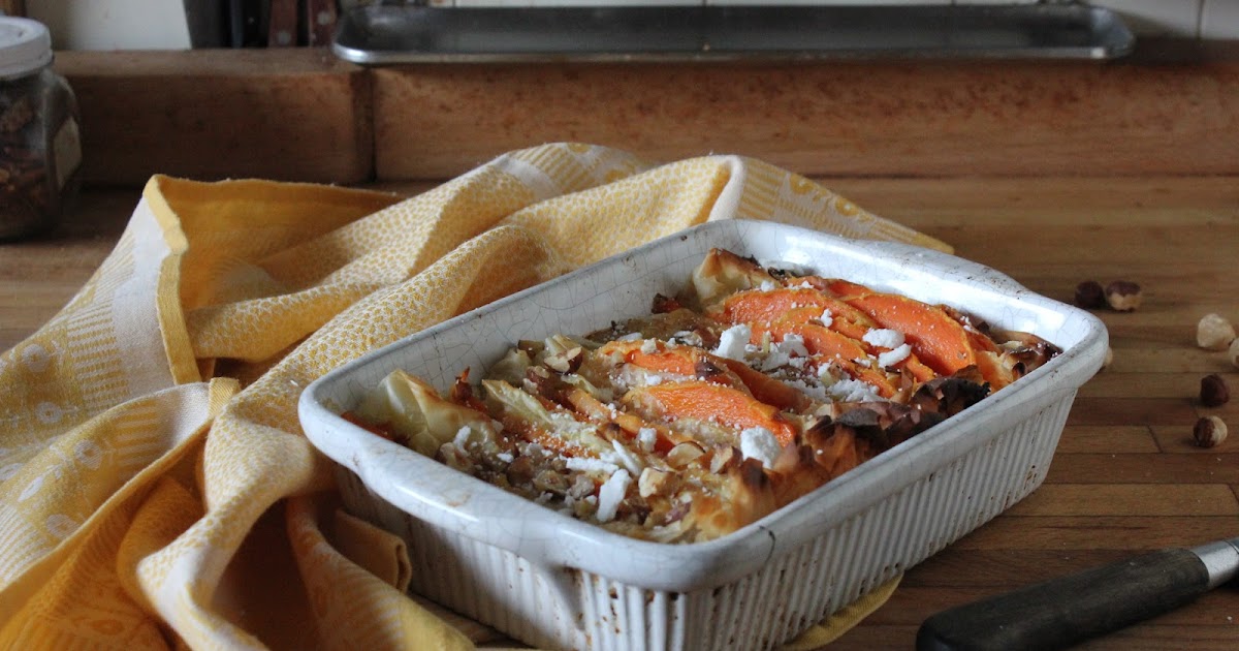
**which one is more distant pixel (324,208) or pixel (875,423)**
pixel (324,208)

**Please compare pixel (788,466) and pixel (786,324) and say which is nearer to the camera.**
pixel (788,466)

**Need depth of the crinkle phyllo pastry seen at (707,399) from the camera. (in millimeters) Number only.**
818

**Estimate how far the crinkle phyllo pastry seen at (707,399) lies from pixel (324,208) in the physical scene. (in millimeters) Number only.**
365

